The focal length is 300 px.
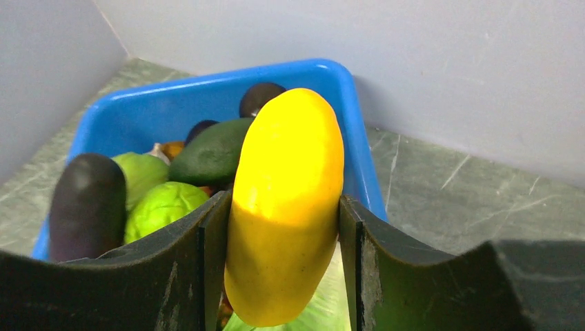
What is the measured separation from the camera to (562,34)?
0.24 m

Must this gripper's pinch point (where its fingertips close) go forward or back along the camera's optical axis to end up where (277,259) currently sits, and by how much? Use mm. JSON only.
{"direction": "back", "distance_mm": 27}

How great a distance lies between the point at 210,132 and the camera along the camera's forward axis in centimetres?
26.8

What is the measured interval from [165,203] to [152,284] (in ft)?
0.54

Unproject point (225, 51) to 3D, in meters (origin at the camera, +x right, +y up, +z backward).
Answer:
(-0.112, 0.174, -0.461)

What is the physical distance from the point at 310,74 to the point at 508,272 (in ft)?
1.05

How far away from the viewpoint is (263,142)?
13.0 cm

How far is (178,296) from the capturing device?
81 mm

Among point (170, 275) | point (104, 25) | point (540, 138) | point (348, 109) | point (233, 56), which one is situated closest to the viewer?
point (170, 275)

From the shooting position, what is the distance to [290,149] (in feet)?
0.41

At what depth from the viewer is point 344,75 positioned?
0.32 meters

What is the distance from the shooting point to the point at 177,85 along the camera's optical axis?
0.34 metres

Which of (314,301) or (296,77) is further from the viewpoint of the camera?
(296,77)

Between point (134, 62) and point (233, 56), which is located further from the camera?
point (134, 62)

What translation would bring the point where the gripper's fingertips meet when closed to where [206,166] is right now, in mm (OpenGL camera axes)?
(-73, 17, -107)

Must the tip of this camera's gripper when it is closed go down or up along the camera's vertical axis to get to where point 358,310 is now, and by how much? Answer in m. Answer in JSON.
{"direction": "down", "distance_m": 0.035}

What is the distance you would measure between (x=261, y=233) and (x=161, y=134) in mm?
327

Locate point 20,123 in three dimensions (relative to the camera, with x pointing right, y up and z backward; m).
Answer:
(-0.451, 0.065, -0.481)

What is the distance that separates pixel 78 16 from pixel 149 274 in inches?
24.81

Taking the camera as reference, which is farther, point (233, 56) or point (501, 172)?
point (233, 56)

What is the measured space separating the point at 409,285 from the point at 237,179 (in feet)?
0.30

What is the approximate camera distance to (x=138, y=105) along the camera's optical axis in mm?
358

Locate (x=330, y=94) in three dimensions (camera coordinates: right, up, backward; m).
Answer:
(0.036, 0.079, -0.339)

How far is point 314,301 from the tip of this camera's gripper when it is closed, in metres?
0.10

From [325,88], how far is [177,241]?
0.28m

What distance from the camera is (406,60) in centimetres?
32.8

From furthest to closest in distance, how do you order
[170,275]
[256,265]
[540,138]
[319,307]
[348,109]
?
[540,138]
[348,109]
[319,307]
[256,265]
[170,275]
